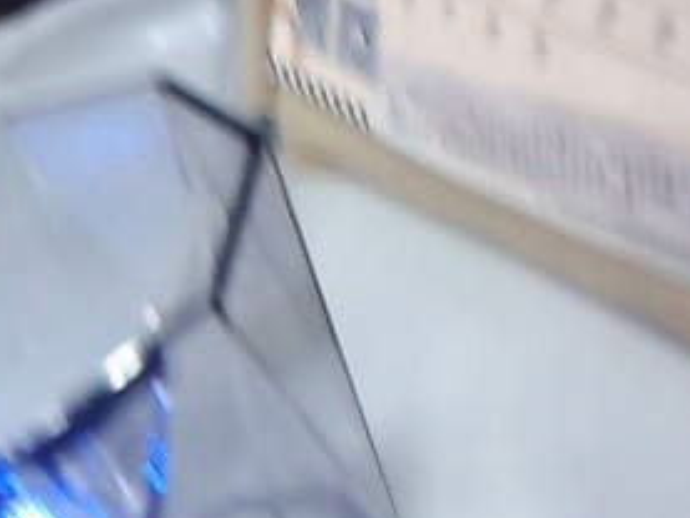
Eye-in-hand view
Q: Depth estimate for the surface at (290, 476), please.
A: 16.2 cm
